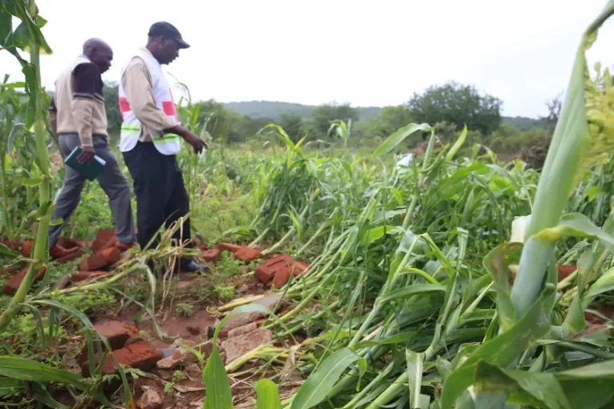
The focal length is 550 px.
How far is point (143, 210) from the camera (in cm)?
380.6
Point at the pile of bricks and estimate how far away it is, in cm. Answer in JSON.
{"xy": [122, 349], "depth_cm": 247.8}
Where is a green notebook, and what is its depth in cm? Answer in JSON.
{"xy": [85, 168], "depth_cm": 378.9}
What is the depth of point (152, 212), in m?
3.82
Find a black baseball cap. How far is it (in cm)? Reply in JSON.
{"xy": [167, 33], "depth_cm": 383.3}
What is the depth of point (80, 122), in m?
4.08
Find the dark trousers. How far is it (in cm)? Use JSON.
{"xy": [157, 193], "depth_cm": 381.6}
